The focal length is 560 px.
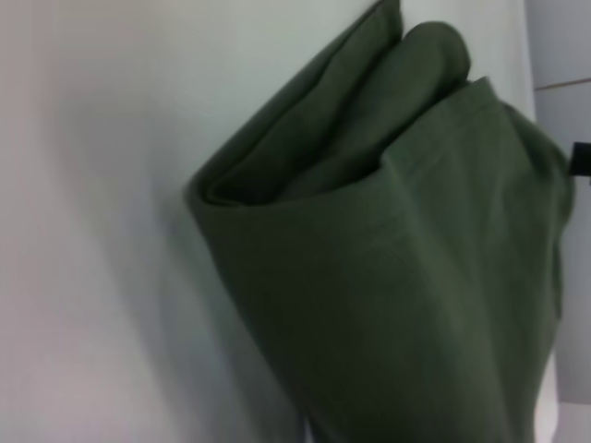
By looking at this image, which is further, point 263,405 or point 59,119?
point 263,405

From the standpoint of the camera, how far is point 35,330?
123 mm

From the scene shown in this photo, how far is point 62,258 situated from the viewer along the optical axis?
129 millimetres

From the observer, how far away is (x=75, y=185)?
13.2 cm

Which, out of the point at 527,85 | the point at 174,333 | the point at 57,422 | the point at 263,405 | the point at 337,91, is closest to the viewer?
the point at 57,422

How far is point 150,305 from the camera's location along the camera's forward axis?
149mm

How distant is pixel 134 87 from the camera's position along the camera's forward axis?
149 mm

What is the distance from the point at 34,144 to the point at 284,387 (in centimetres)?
11.8

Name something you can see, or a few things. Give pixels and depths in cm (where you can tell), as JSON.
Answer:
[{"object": "navy green shirt", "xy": [388, 305]}, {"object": "white table", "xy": [93, 222], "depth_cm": 13.6}]

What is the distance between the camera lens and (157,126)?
0.155m

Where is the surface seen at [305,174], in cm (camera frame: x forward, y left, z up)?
(21.1, -0.6, 1.9)

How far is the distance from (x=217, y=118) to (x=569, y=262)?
0.615m

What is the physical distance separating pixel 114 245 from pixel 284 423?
9.6cm

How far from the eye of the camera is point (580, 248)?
0.667m

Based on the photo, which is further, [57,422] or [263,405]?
[263,405]

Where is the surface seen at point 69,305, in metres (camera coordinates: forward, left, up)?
(0.130, 0.050, -0.019)

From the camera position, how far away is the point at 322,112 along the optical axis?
0.227m

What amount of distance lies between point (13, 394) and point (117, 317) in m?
0.029
